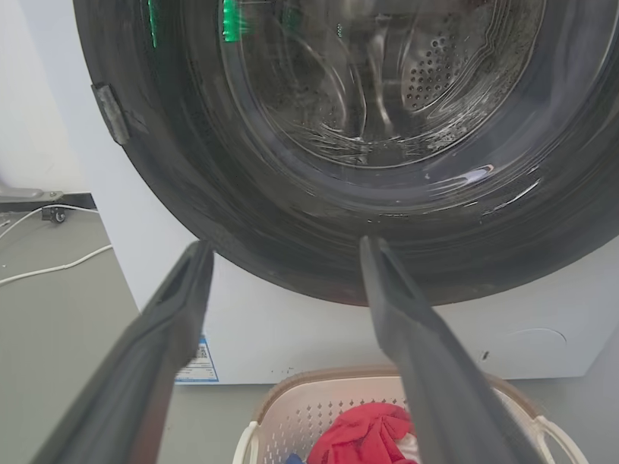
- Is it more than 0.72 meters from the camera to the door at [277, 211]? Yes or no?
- No.
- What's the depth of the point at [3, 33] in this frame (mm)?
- 795 millimeters.
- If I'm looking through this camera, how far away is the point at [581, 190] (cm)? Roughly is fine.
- 31 centimeters.
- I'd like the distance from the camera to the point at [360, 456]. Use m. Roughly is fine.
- 0.41 meters.
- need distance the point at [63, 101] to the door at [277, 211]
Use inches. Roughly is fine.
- 8 inches.
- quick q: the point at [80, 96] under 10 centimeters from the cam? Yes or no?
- No.
